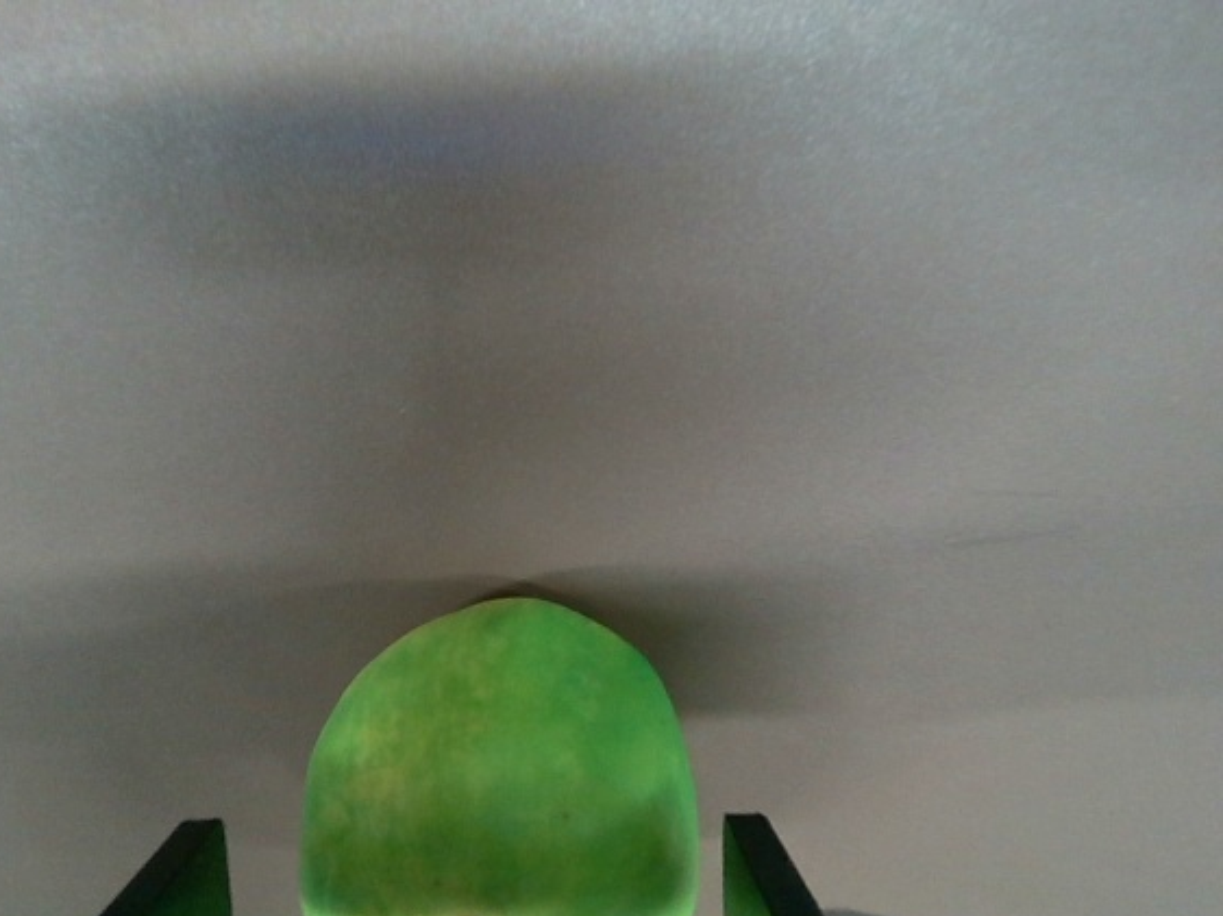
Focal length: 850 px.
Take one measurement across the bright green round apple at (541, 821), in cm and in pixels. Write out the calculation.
Real span ≈ 7.4 cm
Opposite edges: (303, 821), (697, 821)
Apparent span = 697 − 303 = 394 px
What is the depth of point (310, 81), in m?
0.143
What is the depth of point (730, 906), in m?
0.145
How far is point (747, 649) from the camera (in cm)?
18.9
